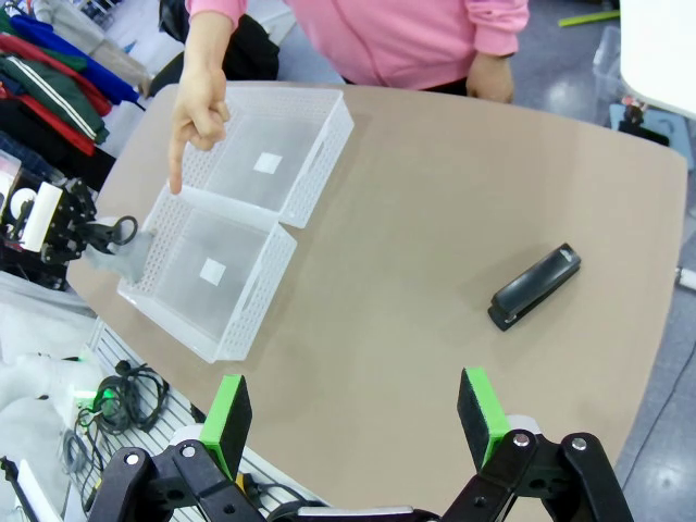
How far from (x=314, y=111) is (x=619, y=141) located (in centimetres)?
46.8

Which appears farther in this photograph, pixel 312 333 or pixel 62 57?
pixel 62 57

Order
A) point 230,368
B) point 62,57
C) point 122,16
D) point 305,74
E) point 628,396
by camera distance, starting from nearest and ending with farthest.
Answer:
point 628,396
point 230,368
point 62,57
point 305,74
point 122,16

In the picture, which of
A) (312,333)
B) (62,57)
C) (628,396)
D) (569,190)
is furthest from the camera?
(62,57)

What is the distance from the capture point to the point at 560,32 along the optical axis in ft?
4.932

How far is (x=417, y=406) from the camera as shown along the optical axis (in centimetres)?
44.1

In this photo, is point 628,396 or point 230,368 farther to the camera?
point 230,368

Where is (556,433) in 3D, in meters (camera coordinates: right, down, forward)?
(0.228, 0.181, 0.366)

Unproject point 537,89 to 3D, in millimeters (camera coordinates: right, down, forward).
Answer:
(835, -790, 1479)

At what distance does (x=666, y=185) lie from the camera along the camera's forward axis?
382 mm

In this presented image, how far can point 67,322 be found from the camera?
1.781 meters

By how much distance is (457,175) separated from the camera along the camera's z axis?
50.9 cm

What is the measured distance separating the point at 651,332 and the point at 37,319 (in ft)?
7.554

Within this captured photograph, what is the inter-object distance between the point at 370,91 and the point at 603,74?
1.323 m

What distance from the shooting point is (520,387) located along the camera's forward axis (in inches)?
15.72

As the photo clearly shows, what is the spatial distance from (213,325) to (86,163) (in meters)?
1.646

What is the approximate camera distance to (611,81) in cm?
124.4

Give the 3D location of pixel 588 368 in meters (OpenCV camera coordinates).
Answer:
(0.267, 0.110, 0.372)

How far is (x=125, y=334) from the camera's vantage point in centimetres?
69.1

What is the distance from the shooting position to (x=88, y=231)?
44.0 centimetres

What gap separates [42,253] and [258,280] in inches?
12.17

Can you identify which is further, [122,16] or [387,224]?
[122,16]

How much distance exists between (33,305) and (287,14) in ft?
8.157
